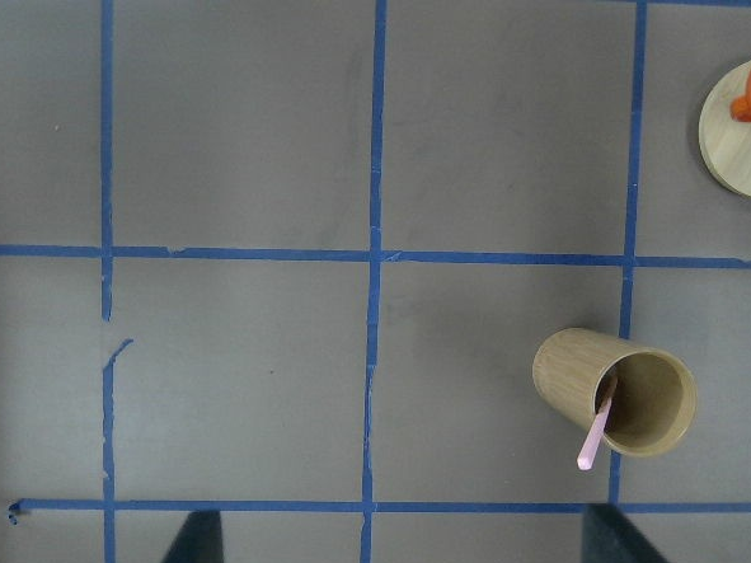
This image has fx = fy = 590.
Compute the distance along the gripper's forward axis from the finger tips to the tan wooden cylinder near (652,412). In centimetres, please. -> Approximately 30 centimetres.
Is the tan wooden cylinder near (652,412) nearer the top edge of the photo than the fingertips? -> Yes.
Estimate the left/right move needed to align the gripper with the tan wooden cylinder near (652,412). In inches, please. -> Right: 9 inches.
